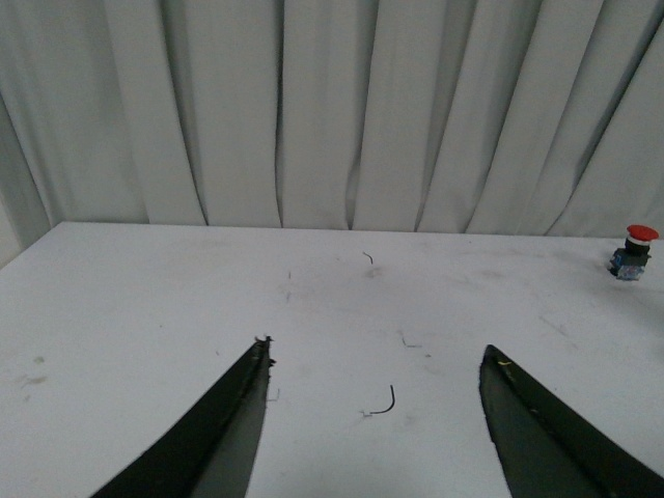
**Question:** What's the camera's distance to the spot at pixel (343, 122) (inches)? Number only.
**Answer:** 22.4

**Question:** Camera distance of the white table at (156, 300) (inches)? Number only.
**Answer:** 20.4

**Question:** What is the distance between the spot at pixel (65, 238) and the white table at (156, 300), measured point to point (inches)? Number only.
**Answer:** 9.6

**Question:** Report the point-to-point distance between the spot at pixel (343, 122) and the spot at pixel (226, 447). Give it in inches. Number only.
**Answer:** 21.4

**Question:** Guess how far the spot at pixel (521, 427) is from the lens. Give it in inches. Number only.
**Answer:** 3.2

